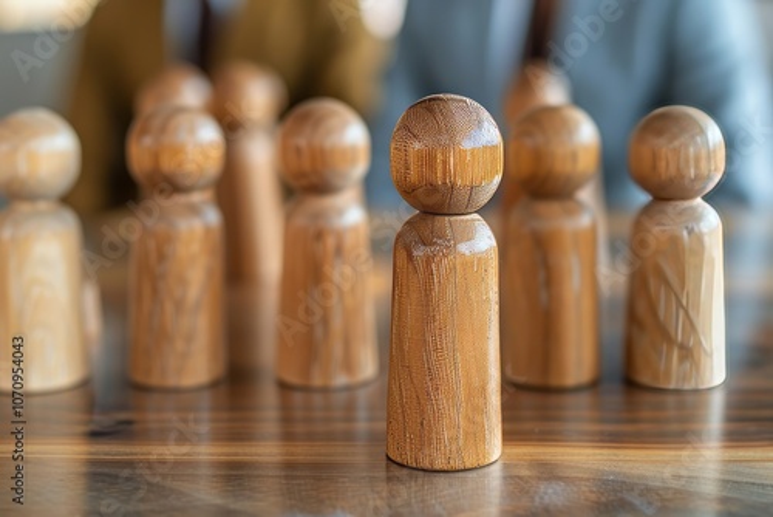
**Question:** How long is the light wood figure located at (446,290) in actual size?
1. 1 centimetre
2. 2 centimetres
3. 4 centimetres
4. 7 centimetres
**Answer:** 4. 7 centimetres

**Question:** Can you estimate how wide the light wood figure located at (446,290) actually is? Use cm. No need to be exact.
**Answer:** 2 centimetres

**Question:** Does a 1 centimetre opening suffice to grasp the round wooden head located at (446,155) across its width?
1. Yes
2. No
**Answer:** 2. No

